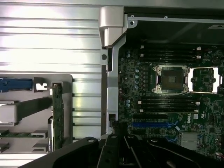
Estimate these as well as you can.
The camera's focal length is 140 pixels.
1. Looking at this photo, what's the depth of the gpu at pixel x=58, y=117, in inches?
12.1 in
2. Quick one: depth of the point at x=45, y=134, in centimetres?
34.2 cm
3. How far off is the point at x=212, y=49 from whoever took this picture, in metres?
0.353 m
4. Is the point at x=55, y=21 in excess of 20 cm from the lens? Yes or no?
Yes
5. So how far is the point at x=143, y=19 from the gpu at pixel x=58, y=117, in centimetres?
25.9 cm
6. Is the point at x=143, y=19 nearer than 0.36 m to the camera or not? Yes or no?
Yes
